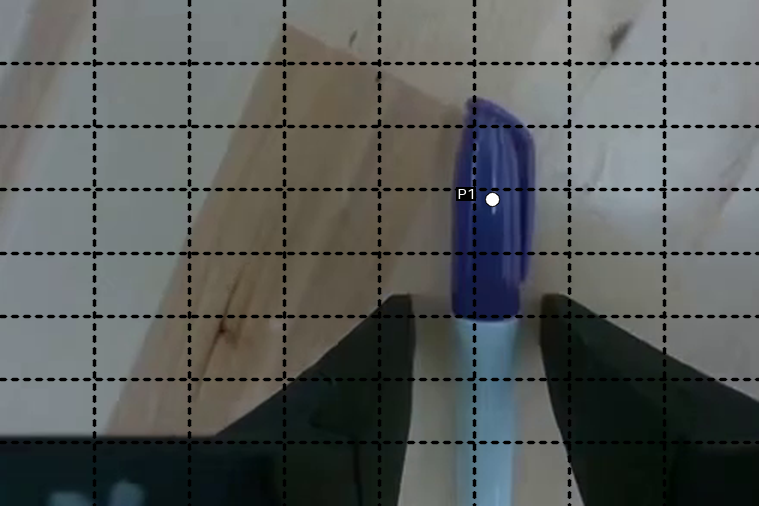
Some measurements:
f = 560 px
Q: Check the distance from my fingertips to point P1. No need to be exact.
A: 1 in
